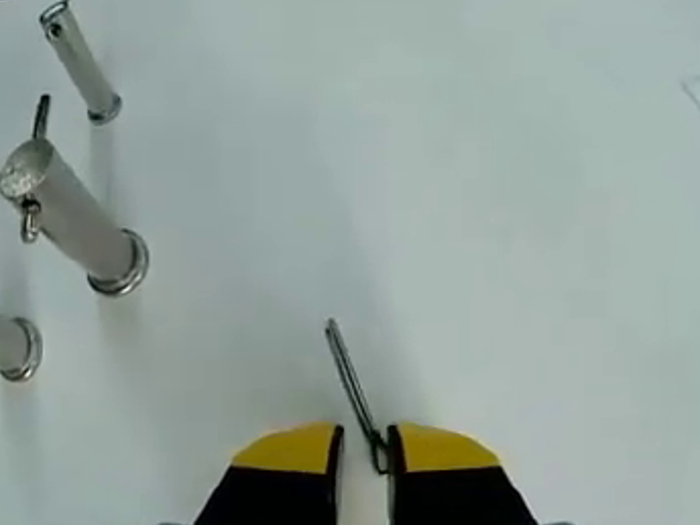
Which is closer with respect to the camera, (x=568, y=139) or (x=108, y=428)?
(x=108, y=428)

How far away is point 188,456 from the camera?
12.1cm

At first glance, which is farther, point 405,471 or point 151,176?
point 151,176

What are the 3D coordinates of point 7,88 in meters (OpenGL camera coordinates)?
(-0.211, 0.103, -0.186)

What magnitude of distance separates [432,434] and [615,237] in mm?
117

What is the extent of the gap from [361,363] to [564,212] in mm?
101

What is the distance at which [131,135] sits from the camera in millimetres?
169

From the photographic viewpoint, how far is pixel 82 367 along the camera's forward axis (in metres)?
0.129

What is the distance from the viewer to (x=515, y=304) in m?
0.144

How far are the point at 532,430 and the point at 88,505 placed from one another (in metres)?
0.152

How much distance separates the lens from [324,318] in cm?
14.0

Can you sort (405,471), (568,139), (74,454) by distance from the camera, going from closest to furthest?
(405,471) < (74,454) < (568,139)

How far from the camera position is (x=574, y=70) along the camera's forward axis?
19.7cm

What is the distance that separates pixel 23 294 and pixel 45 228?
69mm

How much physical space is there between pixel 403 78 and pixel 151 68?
0.128 m

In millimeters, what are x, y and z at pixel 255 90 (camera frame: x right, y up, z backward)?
(-43, 77, -180)

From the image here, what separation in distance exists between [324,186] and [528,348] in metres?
0.095

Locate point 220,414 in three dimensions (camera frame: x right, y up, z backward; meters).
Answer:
(-0.041, -0.049, -0.127)

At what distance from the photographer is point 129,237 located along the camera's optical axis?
0.141 metres

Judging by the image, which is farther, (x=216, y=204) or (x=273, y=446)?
(x=216, y=204)

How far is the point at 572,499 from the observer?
11.6 centimetres

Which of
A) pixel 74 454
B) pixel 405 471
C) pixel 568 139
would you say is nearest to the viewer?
pixel 405 471

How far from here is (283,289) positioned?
14.4cm
